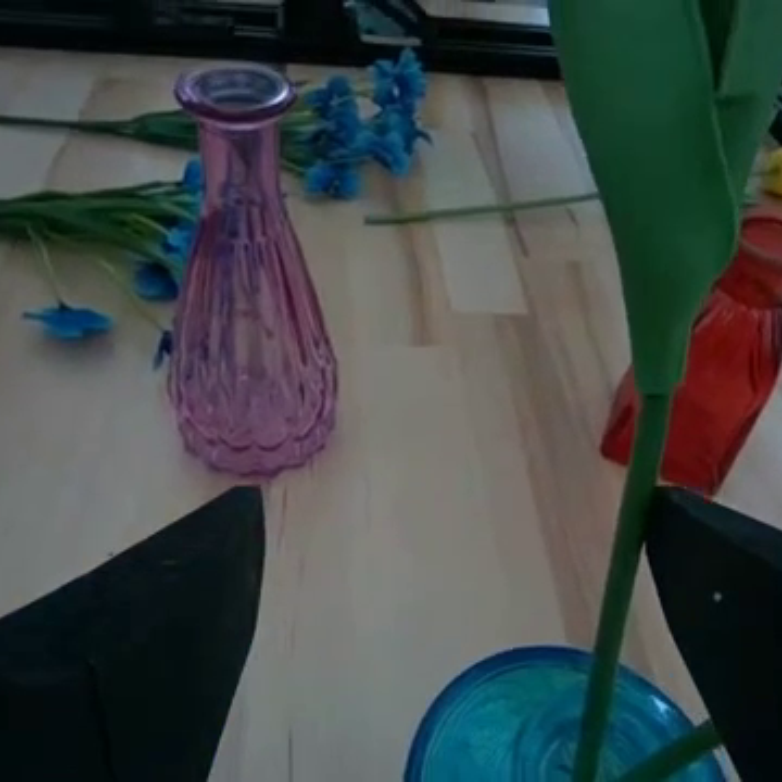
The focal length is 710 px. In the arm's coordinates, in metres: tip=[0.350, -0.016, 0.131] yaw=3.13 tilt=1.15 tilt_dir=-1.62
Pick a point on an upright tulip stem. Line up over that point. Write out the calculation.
Upright tulip stem: pixel (652, 285)
Spot straight below the gripper: (422, 689)
Error right in the picture ≈ 0.020 m
Error up in the picture ≈ 0.010 m
Picture right, in the arm's axes = (cos(yaw), sin(yaw)) = (cos(3.13), sin(3.13)) = (-1.000, 0.012)
Picture up, in the arm's axes = (-sin(yaw), cos(yaw)) = (-0.012, -1.000)
Move = error right × picture right + error up × picture up = 0.020 × (-1.000, 0.012) + 0.010 × (-0.012, -1.000) = (-0.020, -0.010) m
Target = tip + move = (0.350, -0.016) + (-0.020, -0.010) = (0.330, -0.026) m
Length of the move = √((-0.020)² + (-0.010)²) = 0.022 m
Lined up before moving (within 0.02 m)? 0.022 ≥ 0.02, so no
